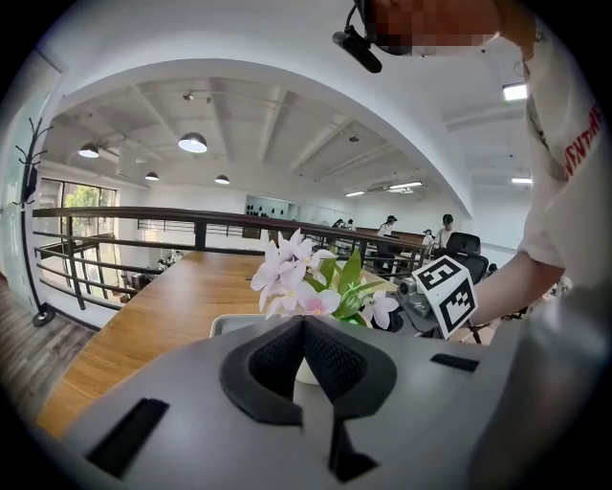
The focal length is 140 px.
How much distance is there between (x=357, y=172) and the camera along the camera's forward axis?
522.9 centimetres

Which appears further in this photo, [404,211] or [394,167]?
[404,211]

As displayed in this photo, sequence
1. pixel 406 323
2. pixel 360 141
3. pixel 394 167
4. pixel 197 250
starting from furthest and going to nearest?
1. pixel 394 167
2. pixel 360 141
3. pixel 197 250
4. pixel 406 323

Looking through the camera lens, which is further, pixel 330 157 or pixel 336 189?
pixel 336 189

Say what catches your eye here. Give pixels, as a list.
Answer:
- flower (303, 286)

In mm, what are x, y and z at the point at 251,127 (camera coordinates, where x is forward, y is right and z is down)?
(3497, -1577, -3550)

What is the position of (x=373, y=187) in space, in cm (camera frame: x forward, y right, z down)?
(553.9, 296.6, -248.4)

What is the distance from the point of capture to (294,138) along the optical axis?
13.209ft

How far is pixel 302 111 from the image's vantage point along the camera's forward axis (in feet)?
8.97

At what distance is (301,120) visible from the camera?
3.08 m

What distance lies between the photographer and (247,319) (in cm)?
26.7

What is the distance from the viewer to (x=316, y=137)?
380.9 centimetres

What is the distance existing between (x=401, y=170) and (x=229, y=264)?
5.85 metres

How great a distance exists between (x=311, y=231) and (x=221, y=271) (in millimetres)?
670

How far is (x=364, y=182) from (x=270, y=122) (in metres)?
4.41

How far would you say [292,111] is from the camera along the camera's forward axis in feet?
9.10

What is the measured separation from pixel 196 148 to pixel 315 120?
286.1 cm

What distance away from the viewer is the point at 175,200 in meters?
5.01
